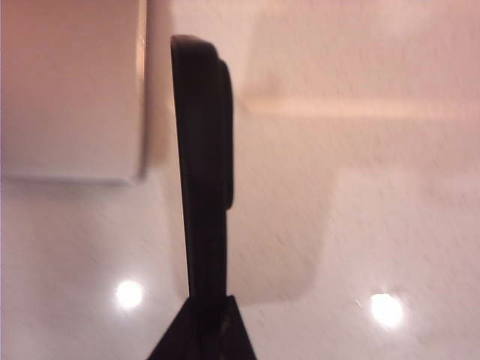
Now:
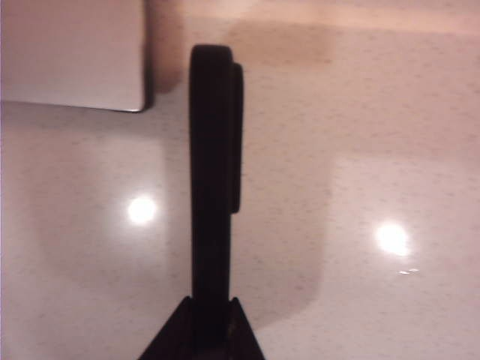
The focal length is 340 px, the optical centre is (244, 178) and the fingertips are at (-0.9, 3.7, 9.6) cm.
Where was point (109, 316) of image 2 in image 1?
out of view
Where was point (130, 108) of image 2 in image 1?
[126, 174]
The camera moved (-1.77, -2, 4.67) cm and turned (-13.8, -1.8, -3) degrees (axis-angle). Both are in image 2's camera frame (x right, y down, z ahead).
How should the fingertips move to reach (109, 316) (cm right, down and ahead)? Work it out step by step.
In image 1: out of view, so can't triangulate
Depth ~ 20.0 cm
Right of the camera = (x - centre x) * depth / focal length = (109 - 244) * 20.0 / 340 = -7.9 cm
Down from the camera = (y - centre y) * depth / focal length = (316 - 178) * 20.0 / 340 = 8.1 cm
From the fingertips = (right, down, depth) - fingertips = (-7.9, 8.1, 20.0) - (-0.9, 3.7, 9.6) = (-7.0, 4.4, 10.4) cm
Between the fingers? no
